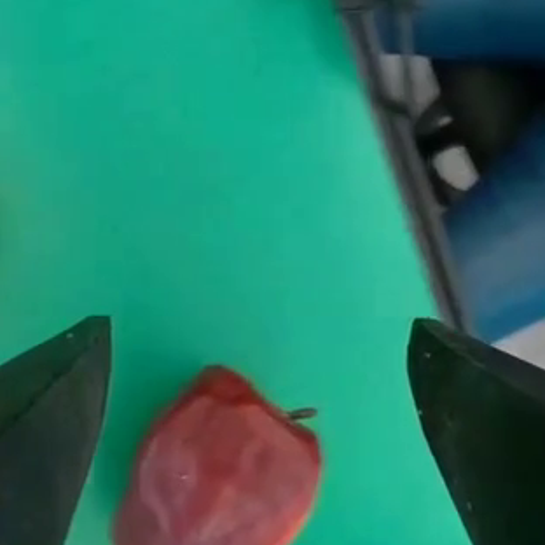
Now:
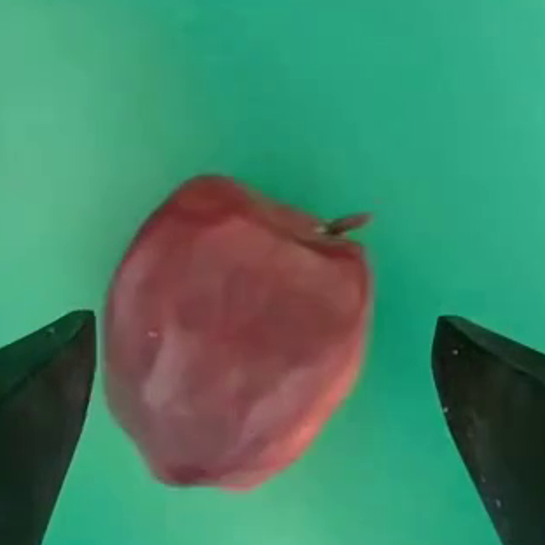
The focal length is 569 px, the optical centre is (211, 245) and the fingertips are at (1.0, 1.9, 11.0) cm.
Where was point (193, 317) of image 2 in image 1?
[216, 469]
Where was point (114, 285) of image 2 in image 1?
[154, 436]
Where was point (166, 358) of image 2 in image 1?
[194, 496]
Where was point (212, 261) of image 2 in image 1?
[231, 429]
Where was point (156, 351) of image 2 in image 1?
[187, 490]
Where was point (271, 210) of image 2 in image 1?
[264, 397]
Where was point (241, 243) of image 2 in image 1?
[252, 419]
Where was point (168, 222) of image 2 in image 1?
[204, 397]
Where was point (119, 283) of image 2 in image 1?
[161, 438]
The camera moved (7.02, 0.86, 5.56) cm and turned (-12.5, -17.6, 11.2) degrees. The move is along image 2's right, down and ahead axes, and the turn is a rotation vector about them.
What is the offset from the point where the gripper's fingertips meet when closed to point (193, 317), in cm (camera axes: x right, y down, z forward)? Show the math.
Match in image 1: (216, 469)
Lens distortion: small
Without the rotation = (216, 469) rotated by (12.5, 17.6, -11.2) degrees = (423, 322)
Disparity in x = 423 - 193 = 230 px
Pixels from centre = 423 - 211 = 212 px
Depth = (focal length * move right - pixels from centre * move ahead) / disparity = (569 * 7.02 - 212 * 5.56) / 230 = (3994.38 - 1178.72) / 230 = 2815.66 / 230 = 12.2 cm
Right of the camera = (x - centre x) * depth / focal length = (193 - 211) * 12.2 / 569 = -0.4 cm
Down from the camera = (y - centre y) * depth / focal length = (317 - 245) * 12.2 / 569 = 1.5 cm
Offset = (right, down, depth) - fingertips = (-0.4, 1.5, 12.2) - (1.0, 1.9, 11.0) = (-1.4, -0.4, 1.2) cm
Would closing now pinch that exact spot? maybe
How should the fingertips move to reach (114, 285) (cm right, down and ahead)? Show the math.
Match in image 1: (154, 436)
Lens distortion: small
Without the rotation = (154, 436) rotated by (12.5, 17.6, -11.2) degrees = (355, 298)
Disparity in x = 355 - 114 = 241 px
Pixels from centre = 355 - 211 = 144 px
Depth = (focal length * move right - pixels from centre * move ahead) / disparity = (569 * 7.02 - 144 * 5.56) / 241 = (3994.38 - 800.64) / 241 = 3193.74 / 241 = 13.3 cm
Right of the camera = (x - centre x) * depth / focal length = (114 - 211) * 13.3 / 569 = -2.3 cm
Down from the camera = (y - centre y) * depth / focal length = (285 - 245) * 13.3 / 569 = 0.9 cm
Offset = (right, down, depth) - fingertips = (-2.3, 0.9, 13.3) - (1.0, 1.9, 11.0) = (-3.3, -1.0, 2.3) cm
Would closing now pinch that exact spot? no
